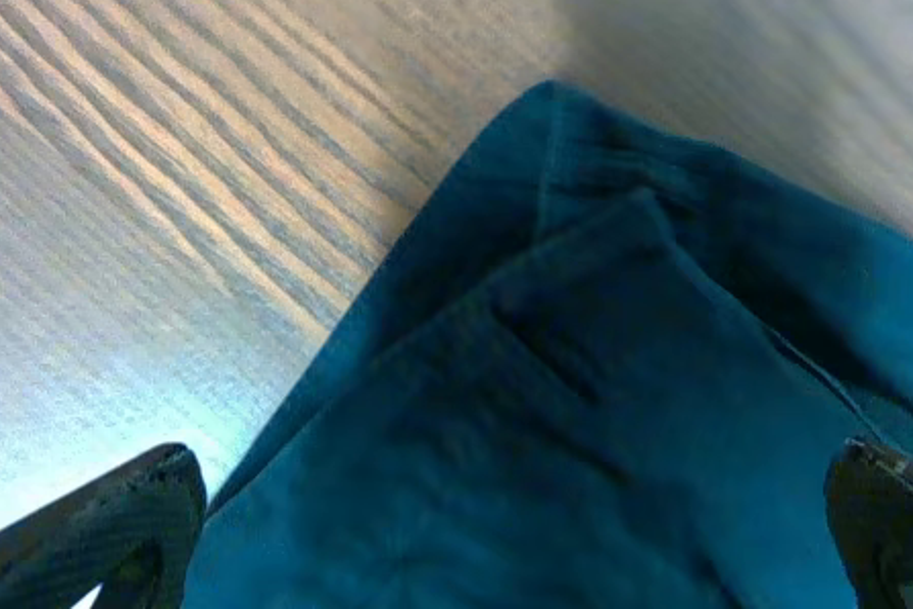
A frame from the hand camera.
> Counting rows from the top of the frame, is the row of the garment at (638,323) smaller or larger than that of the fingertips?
Smaller.
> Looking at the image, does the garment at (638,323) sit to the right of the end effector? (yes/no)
Yes.
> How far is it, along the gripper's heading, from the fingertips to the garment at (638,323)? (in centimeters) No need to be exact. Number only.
12
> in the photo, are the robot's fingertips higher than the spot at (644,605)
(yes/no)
Yes.
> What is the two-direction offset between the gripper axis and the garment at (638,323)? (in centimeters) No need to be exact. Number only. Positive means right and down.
4, 5
